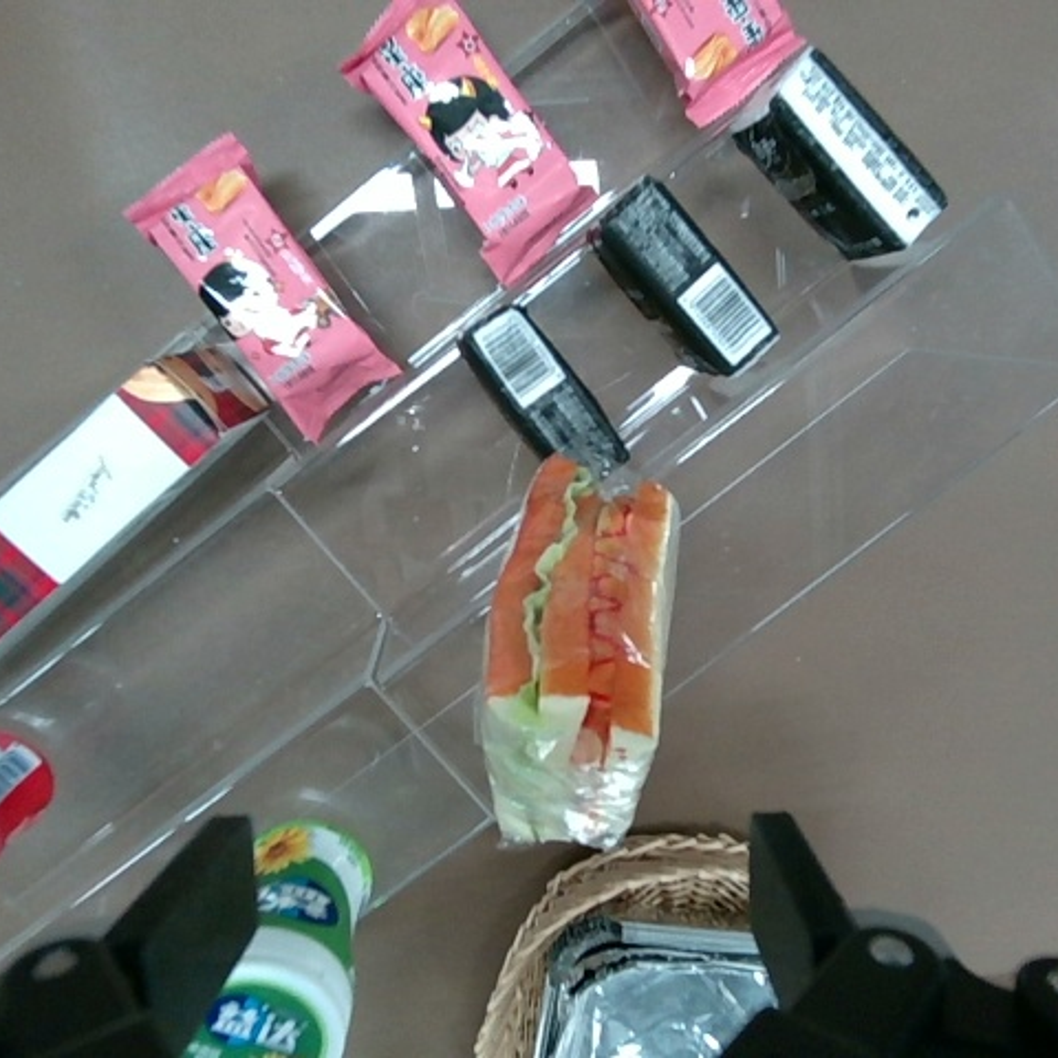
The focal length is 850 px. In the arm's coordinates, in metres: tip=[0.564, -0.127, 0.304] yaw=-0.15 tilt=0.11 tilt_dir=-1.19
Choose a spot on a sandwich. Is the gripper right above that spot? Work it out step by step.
Sandwich: at (583, 649)
Going straight down, the gripper lands at: (511, 685)
Gap right in the image ≈ 0.019 m
Gap up in the image ≈ 0.006 m
Image right, in the arm's axes = (cos(yaw), sin(yaw)) = (cos(-0.15), sin(-0.15)) = (0.989, -0.149)
Image up, in the arm's axes = (-sin(yaw), cos(yaw)) = (0.149, 0.989)
Move = gap right × image right + gap up × image up = 0.019 × (0.989, -0.149) + 0.006 × (0.149, 0.989) = (0.020, 0.003) m
New position = tip + move = (0.564, -0.127) + (0.020, 0.003) = (0.584, -0.124) m
Distance to move = √(0.020² + 0.003²) = 0.02022 m
Lined up (within 0.02 m)? 0.02022 ≥ 0.02, so no
